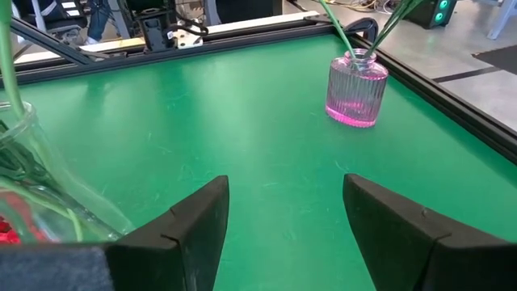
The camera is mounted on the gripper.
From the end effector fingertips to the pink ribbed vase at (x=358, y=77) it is 9.1 inches.
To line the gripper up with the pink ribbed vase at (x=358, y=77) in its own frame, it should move 4.0 inches right and 1.0 inches up.
